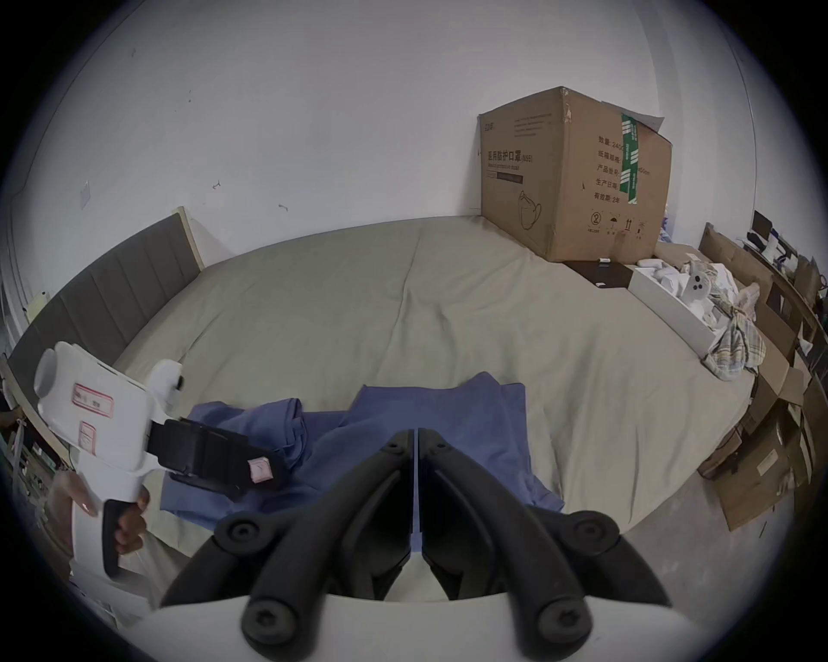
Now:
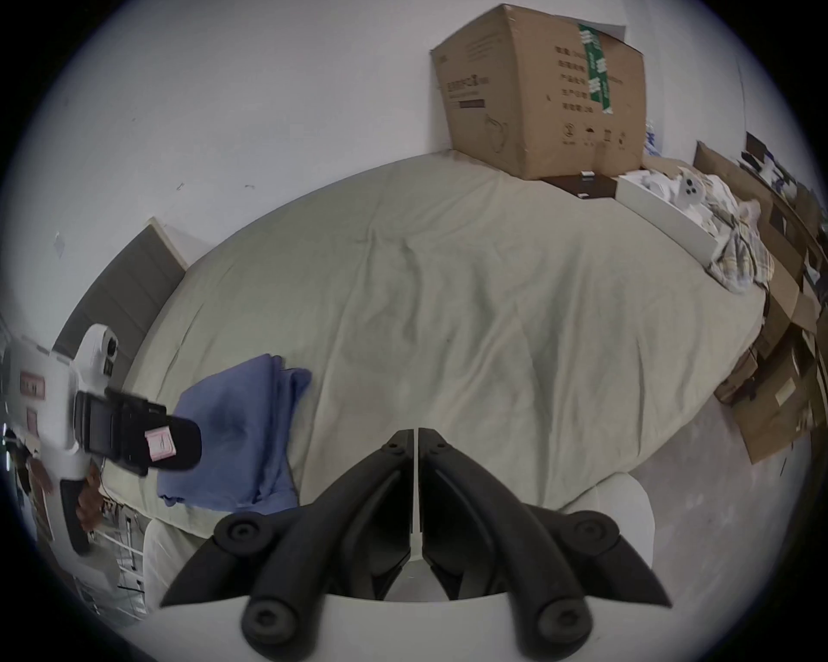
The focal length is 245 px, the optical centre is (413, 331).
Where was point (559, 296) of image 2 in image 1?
[575, 384]
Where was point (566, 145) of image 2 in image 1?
[590, 232]
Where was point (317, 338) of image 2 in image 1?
[350, 390]
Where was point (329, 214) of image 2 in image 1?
[361, 259]
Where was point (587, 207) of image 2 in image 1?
[603, 297]
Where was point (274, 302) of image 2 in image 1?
[301, 338]
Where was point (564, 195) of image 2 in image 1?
[584, 282]
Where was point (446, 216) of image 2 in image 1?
[478, 289]
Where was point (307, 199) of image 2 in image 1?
[337, 236]
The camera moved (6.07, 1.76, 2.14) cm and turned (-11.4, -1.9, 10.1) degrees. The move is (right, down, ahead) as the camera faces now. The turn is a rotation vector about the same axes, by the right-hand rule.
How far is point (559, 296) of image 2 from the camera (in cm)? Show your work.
In image 1: (575, 384)
Lens distortion: too large to triangulate
Depth: about 25.6 cm
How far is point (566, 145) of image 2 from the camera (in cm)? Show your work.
In image 1: (590, 232)
Lens distortion: too large to triangulate
Depth: about 43.5 cm
